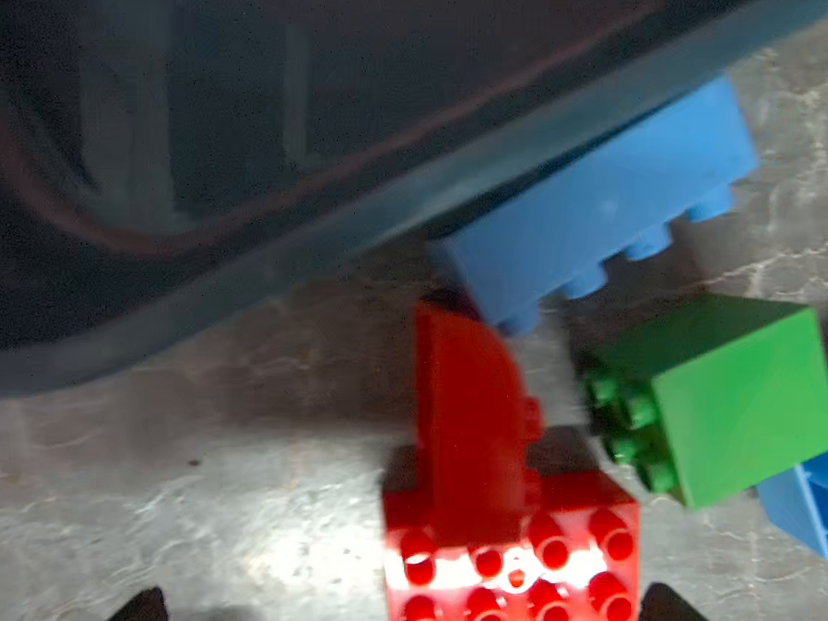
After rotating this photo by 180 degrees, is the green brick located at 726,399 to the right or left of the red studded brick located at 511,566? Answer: left
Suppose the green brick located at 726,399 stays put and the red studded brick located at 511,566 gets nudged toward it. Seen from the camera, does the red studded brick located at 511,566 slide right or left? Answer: right
